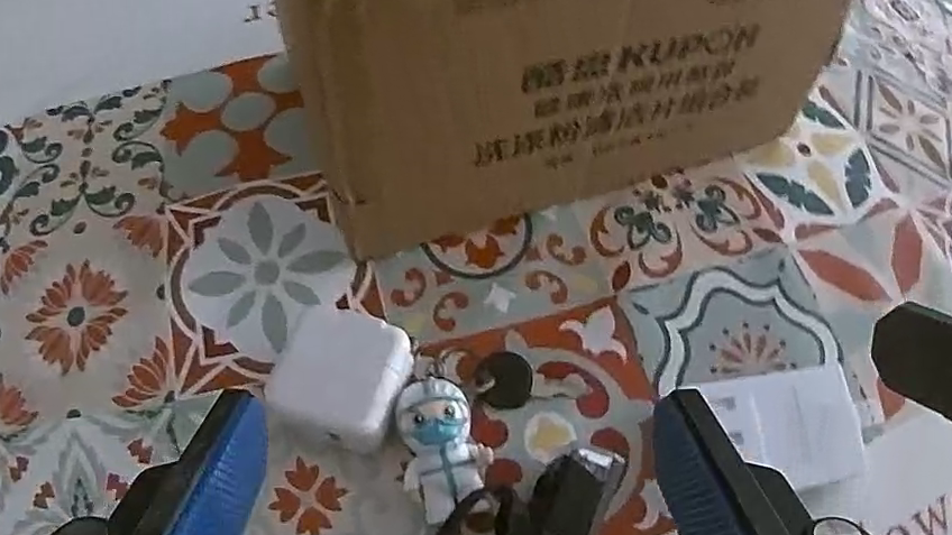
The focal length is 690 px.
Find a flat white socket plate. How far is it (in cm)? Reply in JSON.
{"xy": [788, 427], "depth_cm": 23.5}
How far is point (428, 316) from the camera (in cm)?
28.1
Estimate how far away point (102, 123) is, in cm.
34.3
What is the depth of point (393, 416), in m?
0.254
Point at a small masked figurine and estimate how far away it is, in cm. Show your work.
Location: (442, 450)
Endpoints: (411, 379), (460, 500)
Span in pixels = sqrt((460 - 411)**2 + (500 - 379)**2) = 131 px
True span ~ 4.6 cm
Depth = focal length * true span / span in pixels = 690 * 4.6 / 131 = 24.2 cm
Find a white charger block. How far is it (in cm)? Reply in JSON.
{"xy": [341, 379], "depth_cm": 23.4}
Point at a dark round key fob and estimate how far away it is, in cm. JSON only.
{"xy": [507, 383], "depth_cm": 25.9}
